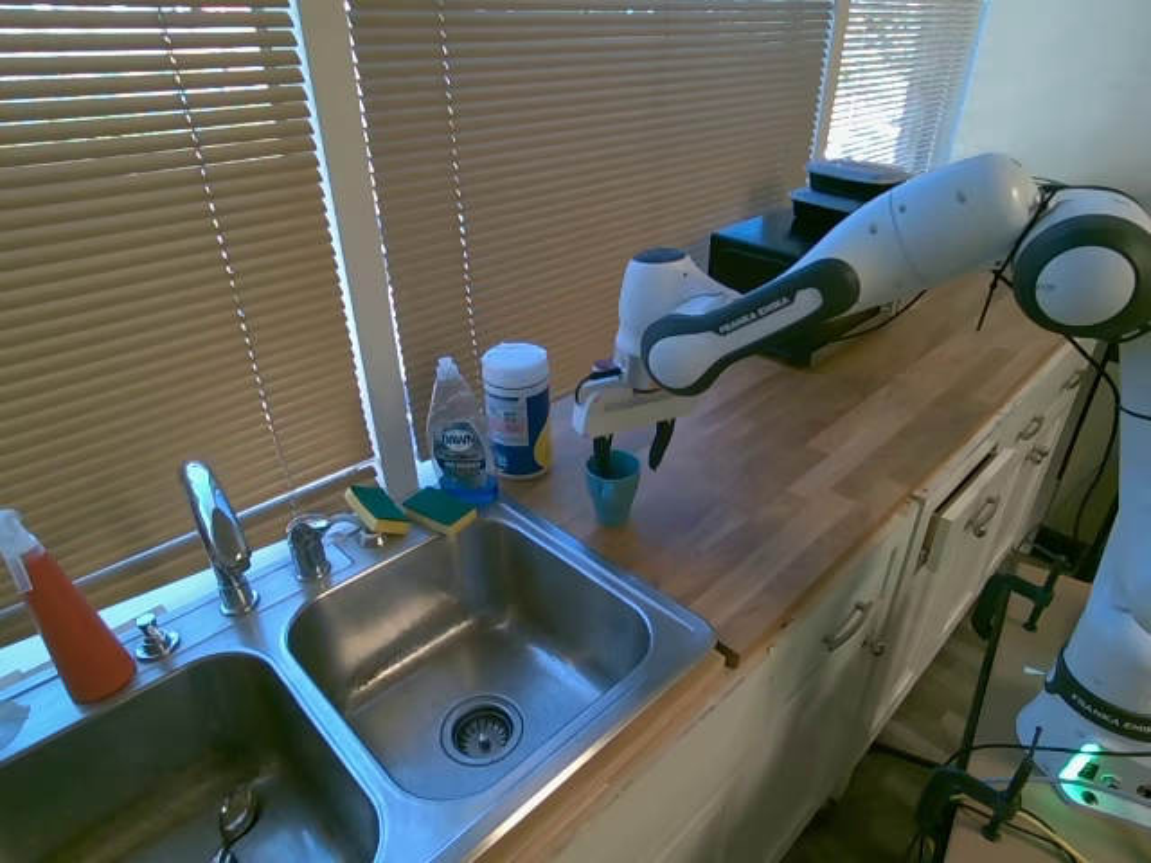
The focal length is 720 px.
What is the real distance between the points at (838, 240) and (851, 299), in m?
0.063
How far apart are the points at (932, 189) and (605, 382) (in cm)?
45.1
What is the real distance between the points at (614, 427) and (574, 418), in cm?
5.8
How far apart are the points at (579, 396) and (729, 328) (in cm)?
25.8
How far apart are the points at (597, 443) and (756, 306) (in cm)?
35.6
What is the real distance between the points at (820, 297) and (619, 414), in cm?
35.0
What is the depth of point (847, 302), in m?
0.737
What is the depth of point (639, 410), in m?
1.023
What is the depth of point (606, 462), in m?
1.058
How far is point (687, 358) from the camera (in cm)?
81.6
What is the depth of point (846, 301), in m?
0.733
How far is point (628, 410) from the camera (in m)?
1.013
